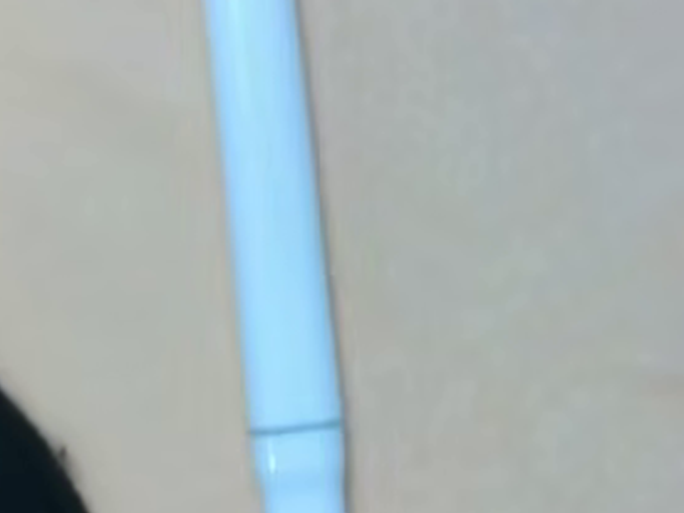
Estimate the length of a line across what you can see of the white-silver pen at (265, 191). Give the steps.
Physical size ≈ 1.5 cm
Endpoints: (227, 196), (318, 186)
Apparent size = sqrt((318 - 227)^2 + (196 - 186)^2) = 92 px
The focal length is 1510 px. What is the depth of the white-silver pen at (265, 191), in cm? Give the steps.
Depth = focal length * physical size / apparent size = 1510 * 1.5 / 92 = 24.6 cm
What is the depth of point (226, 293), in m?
0.252
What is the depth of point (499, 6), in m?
0.255
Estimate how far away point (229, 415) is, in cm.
25.1
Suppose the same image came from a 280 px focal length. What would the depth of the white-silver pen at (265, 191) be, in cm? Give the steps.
Depth = focal length * physical size / apparent size = 280 * 1.5 / 92 = 4.6 cm
